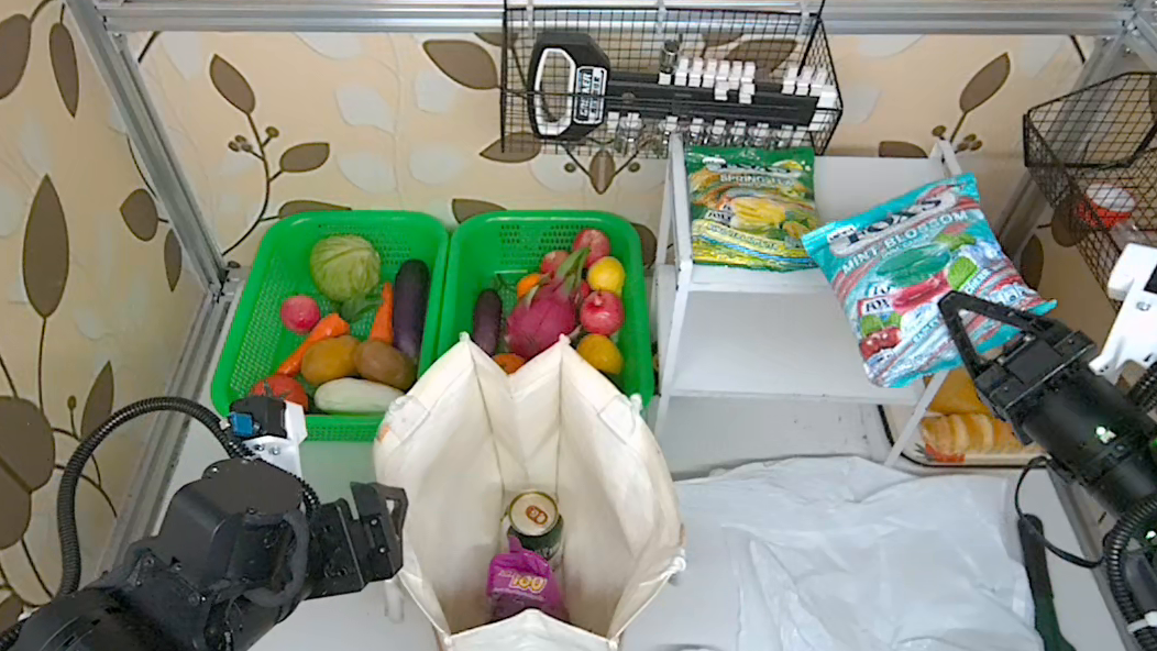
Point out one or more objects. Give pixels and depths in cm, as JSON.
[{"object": "purple snack bag", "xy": [517, 580], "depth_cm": 78.3}, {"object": "yellow lemon", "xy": [605, 274], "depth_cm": 111.4}, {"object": "brown potato", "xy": [379, 363], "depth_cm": 103.5}, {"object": "dark purple eggplant", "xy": [411, 282], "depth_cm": 116.3}, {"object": "green cabbage", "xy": [346, 266], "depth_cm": 113.0}, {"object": "red apple", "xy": [602, 311], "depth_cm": 108.4}]
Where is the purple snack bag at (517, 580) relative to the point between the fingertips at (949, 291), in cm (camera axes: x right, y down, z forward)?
-31.8, 26.3, 20.3
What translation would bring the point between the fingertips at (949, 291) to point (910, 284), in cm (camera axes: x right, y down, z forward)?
-2.1, -0.7, 1.6
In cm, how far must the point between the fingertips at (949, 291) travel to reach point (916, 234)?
5.8
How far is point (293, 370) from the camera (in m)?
1.078
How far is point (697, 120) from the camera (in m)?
0.876
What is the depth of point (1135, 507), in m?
0.466
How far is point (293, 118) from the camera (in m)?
1.066
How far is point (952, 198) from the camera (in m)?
0.625
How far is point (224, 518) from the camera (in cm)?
42.3
